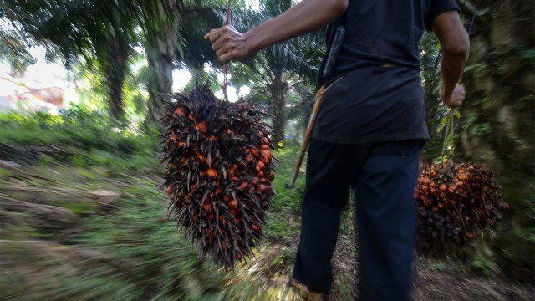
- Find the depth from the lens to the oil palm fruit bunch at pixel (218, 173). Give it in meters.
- 1.013 meters from the camera.
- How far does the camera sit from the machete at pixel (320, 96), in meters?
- The camera is 1.110 meters from the machete at pixel (320, 96).
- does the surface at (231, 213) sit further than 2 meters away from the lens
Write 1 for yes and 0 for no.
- 0
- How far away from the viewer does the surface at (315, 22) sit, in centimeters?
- Roughly 93.8 centimeters.
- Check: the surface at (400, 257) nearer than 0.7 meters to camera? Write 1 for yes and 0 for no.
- 0
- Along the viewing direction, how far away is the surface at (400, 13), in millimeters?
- The camera is 995 millimeters from the surface at (400, 13).
